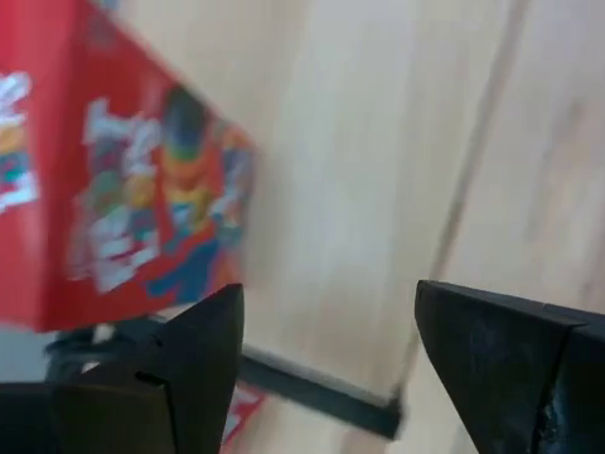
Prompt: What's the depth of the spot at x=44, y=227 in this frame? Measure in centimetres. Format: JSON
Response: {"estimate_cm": 7.8}

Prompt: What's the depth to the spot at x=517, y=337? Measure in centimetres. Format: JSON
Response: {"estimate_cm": 6.8}

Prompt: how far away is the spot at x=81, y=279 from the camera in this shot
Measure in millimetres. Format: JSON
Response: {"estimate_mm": 89}

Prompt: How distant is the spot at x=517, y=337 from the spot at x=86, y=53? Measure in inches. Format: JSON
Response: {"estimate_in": 3.9}

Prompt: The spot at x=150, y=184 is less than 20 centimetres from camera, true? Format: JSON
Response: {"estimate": true}

